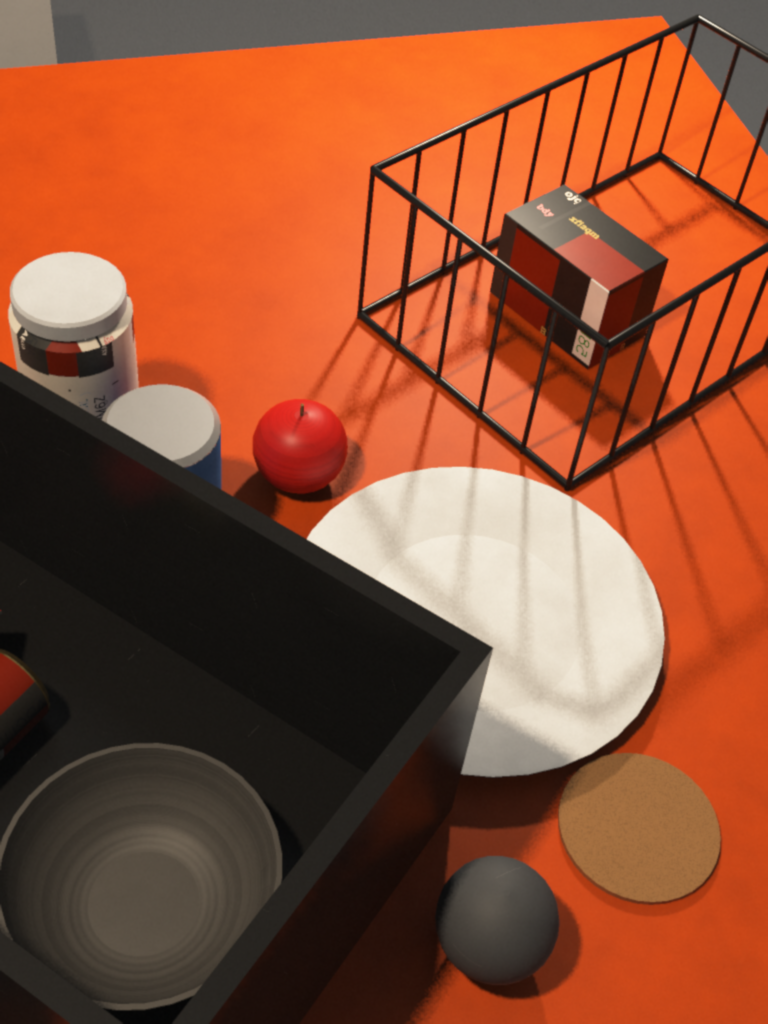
Compute the depth of the coaster near (638,828) in camera coordinates. [centimetres] Answer in JSON.
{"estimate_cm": 80.5}
In this picture, how far from the camera is the bowl near (137,872) (centimetres)? Answer in JSON.
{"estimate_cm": 75.7}
How far back is the point at (92,178) relative to the ball near (497,920), as seen by the camera (centimetres)? Answer in JSON.
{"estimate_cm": 46.9}
Estimate the camera's range to the point at (287,245). [centimetres] Answer in JSON.
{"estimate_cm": 113.1}
Depth reading at the box near (578,271) (centimetres)? Answer in JSON.
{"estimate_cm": 101.8}
Quick one: depth of the point at (263,862) (centimetres)? Answer in JSON.
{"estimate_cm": 73.8}
How far back from the lens is the point at (565,792) (centimetres)? Answer in JSON.
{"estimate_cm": 81.6}
